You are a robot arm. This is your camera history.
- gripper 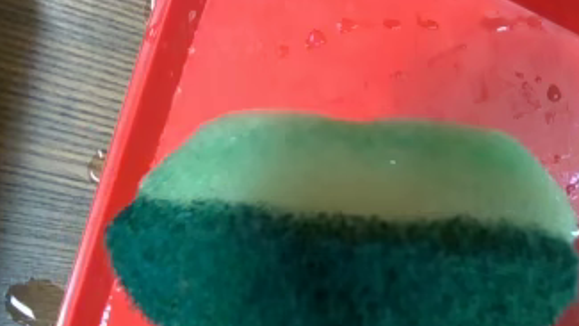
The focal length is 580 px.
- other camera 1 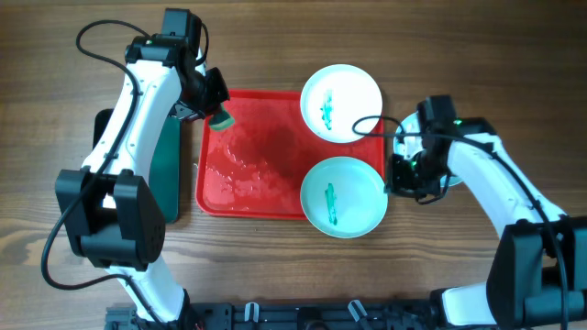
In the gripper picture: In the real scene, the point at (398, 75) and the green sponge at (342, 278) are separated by 0.15 m, point to point.
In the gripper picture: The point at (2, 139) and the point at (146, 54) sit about 0.06 m from each other.
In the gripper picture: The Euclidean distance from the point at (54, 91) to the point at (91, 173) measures 0.03 m.
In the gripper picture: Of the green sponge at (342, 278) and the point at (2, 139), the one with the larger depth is the point at (2, 139).
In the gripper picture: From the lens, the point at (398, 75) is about 0.20 m away.
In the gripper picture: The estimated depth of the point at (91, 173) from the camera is 0.20 m.
